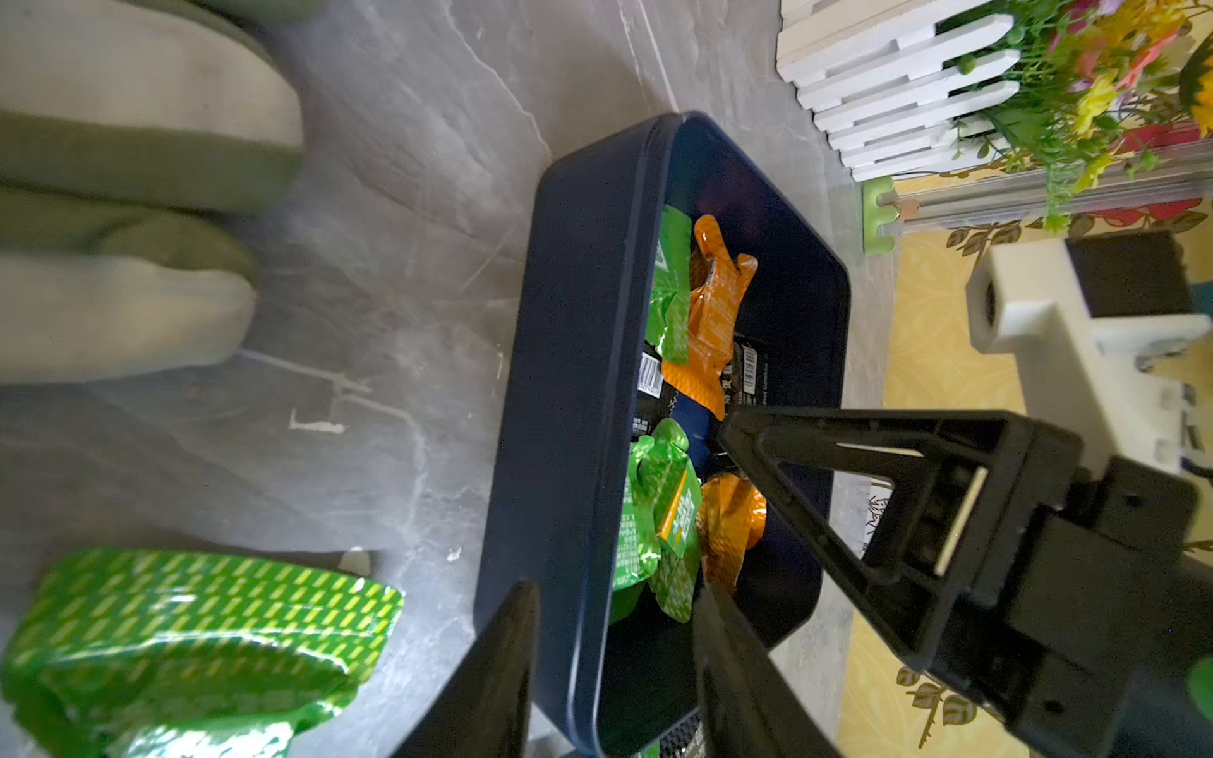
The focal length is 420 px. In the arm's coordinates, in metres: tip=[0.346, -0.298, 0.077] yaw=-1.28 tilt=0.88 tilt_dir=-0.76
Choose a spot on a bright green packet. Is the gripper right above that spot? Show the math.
Bright green packet: pixel (170, 654)
Going straight down, the gripper lands at: (458, 514)
Error right in the picture ~ -0.069 m
Error up in the picture ~ -0.008 m
Picture right, in the arm's axes = (cos(yaw), sin(yaw)) = (cos(-1.28), sin(-1.28)) = (0.287, -0.958)
Picture up, in the arm's axes = (-sin(yaw), cos(yaw)) = (0.958, 0.287)
Move = error right * picture right + error up * picture up = -0.069 * (0.287, -0.958) + (-0.008) * (0.958, 0.287) = (-0.027, 0.064) m
New position = tip + move = (0.346, -0.298) + (-0.027, 0.064) = (0.319, -0.234) m
Length of the move = sqrt((-0.027)**2 + 0.064**2) = 0.069 m
Lined up (within 0.02 m)? 0.069 >= 0.02, so no
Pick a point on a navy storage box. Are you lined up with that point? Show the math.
Navy storage box: pixel (646, 167)
Going straight down, the gripper lands at: (458, 514)
Error right in the picture ~ 0.035 m
Error up in the picture ~ 0.102 m
Picture right, in the arm's axes = (cos(yaw), sin(yaw)) = (cos(-1.28), sin(-1.28)) = (0.287, -0.958)
Picture up, in the arm's axes = (-sin(yaw), cos(yaw)) = (0.958, 0.287)
Move = error right * picture right + error up * picture up = 0.035 * (0.287, -0.958) + 0.102 * (0.958, 0.287) = (0.108, -0.004) m
New position = tip + move = (0.346, -0.298) + (0.108, -0.004) = (0.454, -0.302) m
Length of the move = sqrt(0.108**2 + (-0.004)**2) = 0.108 m
Lined up (within 0.02 m)? 0.108 >= 0.02, so no
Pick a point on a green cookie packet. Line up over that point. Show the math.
Green cookie packet: pixel (667, 477)
Going straight down, the gripper lands at: (458, 514)
Error right in the picture ~ 0.088 m
Error up in the picture ~ -0.005 m (as if seen from straight overhead; perspective puts the point's pixel above the landing spot)
Picture right, in the arm's axes = (cos(yaw), sin(yaw)) = (cos(-1.28), sin(-1.28)) = (0.287, -0.958)
Picture up, in the arm's axes = (-sin(yaw), cos(yaw)) = (0.958, 0.287)
Move = error right * picture right + error up * picture up = 0.088 * (0.287, -0.958) + (-0.005) * (0.958, 0.287) = (0.020, -0.086) m
New position = tip + move = (0.346, -0.298) + (0.020, -0.086) = (0.366, -0.384) m
Length of the move = sqrt(0.020**2 + (-0.086)**2) = 0.088 m
Lined up to begin with (within 0.02 m)? 0.088 >= 0.02, so no
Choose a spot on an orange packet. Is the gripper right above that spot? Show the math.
Orange packet: pixel (714, 298)
Going straight down, the gripper lands at: (458, 514)
Error right in the picture ~ 0.131 m
Error up in the picture ~ 0.074 m
Picture right, in the arm's axes = (cos(yaw), sin(yaw)) = (cos(-1.28), sin(-1.28)) = (0.287, -0.958)
Picture up, in the arm's axes = (-sin(yaw), cos(yaw)) = (0.958, 0.287)
Move = error right * picture right + error up * picture up = 0.131 * (0.287, -0.958) + 0.074 * (0.958, 0.287) = (0.108, -0.104) m
New position = tip + move = (0.346, -0.298) + (0.108, -0.104) = (0.454, -0.402) m
Length of the move = sqrt(0.108**2 + (-0.104)**2) = 0.150 m
Lined up (within 0.02 m)? 0.150 >= 0.02, so no
